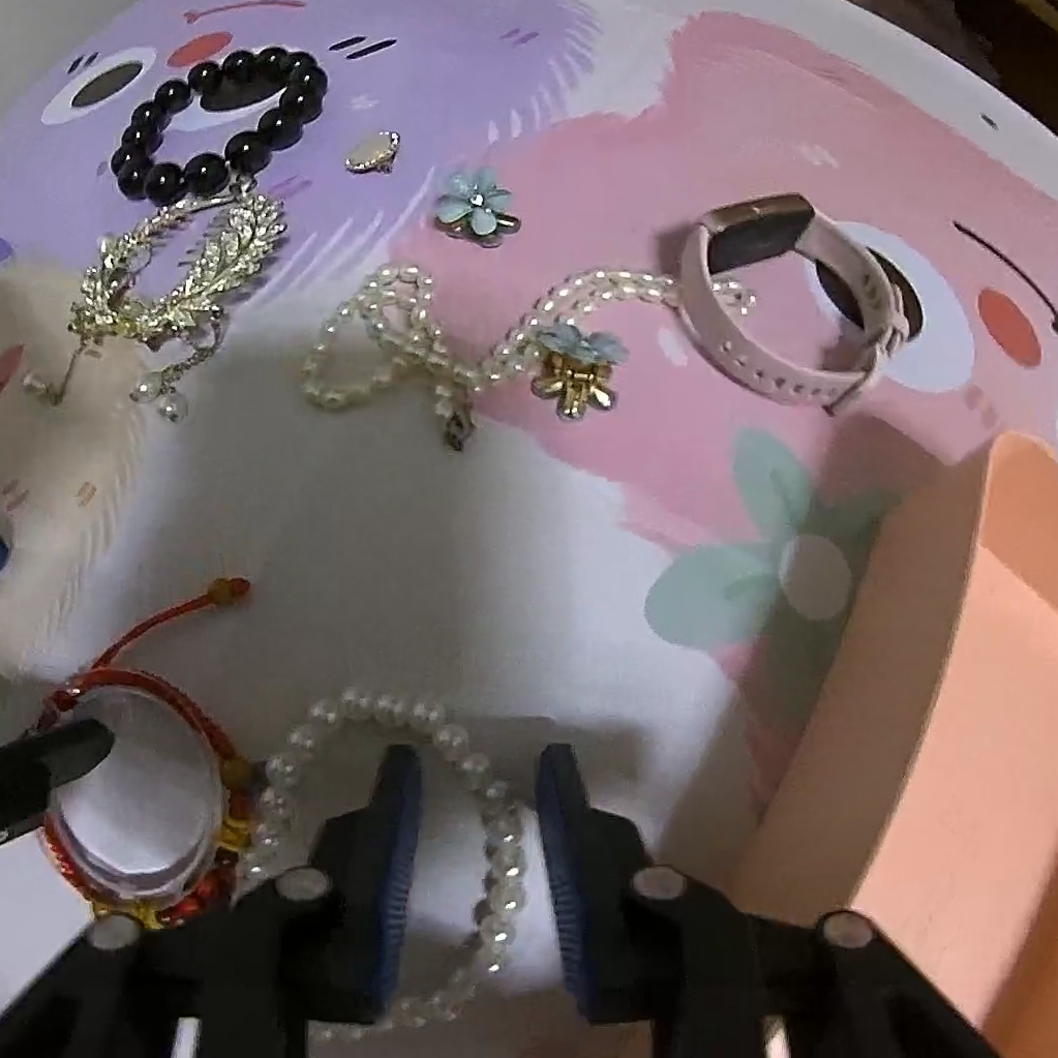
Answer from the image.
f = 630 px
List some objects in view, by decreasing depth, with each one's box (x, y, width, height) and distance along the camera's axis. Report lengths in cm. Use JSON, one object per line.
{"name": "black bead bracelet", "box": [110, 47, 218, 160], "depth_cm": 16.6}
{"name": "small silver charm", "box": [345, 130, 55, 44], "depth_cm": 16.5}
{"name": "pearl necklace", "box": [301, 265, 454, 185], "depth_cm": 15.4}
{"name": "blue flower earring", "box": [434, 167, 86, 80], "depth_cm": 14.8}
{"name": "small silver charm", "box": [443, 391, 34, 61], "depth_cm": 14.6}
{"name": "blue flower earring", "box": [532, 322, 96, 98], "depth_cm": 14.0}
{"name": "pink smart band", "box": [676, 194, 232, 218], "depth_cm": 13.7}
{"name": "pearl necklace", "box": [238, 687, 288, 352], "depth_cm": 12.3}

